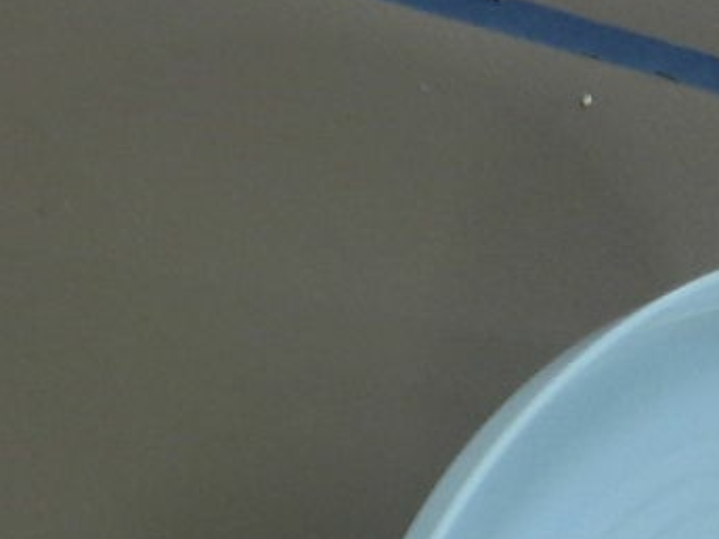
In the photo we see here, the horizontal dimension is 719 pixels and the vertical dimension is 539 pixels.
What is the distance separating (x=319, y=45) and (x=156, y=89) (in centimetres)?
4.2

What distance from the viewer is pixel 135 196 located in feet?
0.743

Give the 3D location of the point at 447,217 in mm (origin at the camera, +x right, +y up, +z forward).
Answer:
(22, 13, 256)

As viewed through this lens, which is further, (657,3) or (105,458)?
(657,3)

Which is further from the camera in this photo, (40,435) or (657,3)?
(657,3)

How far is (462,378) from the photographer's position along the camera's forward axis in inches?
10.14

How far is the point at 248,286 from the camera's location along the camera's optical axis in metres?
0.237

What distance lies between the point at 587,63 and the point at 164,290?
12.7cm

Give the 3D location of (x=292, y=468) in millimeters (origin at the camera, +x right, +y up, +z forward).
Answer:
(-16, -49, 240)

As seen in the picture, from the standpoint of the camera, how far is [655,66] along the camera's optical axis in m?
0.278

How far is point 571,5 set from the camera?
268 mm

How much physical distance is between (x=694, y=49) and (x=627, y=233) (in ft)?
0.175

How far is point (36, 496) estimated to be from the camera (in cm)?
21.7

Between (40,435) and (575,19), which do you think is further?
(575,19)

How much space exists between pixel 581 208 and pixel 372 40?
0.236 feet

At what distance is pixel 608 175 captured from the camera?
274 mm

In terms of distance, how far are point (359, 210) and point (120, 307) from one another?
0.209 ft

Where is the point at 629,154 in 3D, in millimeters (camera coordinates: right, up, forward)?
(72, 30, 276)

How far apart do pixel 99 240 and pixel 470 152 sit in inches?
3.82

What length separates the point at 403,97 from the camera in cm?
25.2

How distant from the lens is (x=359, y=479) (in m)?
0.247
